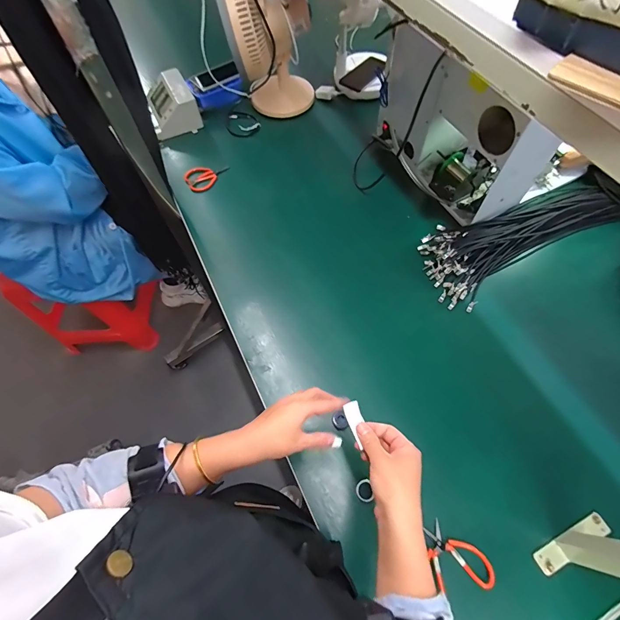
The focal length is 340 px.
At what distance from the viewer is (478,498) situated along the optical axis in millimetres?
561

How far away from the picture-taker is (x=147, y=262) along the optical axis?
1.084 metres

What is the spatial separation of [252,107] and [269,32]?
0.675 feet

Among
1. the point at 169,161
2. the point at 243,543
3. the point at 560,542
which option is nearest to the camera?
the point at 243,543

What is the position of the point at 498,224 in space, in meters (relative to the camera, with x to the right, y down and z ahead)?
(0.422, -0.191, 0.762)

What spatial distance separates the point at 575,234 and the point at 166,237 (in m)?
1.023

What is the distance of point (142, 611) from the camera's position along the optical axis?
198 mm

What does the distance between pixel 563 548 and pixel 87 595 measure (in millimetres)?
635

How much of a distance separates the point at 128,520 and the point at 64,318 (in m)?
1.354

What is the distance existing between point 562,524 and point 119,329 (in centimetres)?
146.7

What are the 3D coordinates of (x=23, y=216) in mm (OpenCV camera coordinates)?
(-696, -226, 824)

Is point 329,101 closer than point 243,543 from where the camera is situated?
No

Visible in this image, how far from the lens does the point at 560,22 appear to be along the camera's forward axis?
0.846ft

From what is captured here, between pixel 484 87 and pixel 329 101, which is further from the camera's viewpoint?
pixel 329 101

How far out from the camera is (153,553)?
0.751ft

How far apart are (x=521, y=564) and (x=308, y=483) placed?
0.341 m

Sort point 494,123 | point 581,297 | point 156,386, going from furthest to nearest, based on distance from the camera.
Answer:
point 156,386 > point 581,297 > point 494,123

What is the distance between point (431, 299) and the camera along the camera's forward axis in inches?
28.55

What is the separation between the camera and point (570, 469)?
1.742 ft

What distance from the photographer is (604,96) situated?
0.244 metres

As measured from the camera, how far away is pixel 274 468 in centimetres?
129.3

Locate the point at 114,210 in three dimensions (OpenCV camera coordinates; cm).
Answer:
(-53.9, -27.4, 93.7)

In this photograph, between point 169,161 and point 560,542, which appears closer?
point 560,542
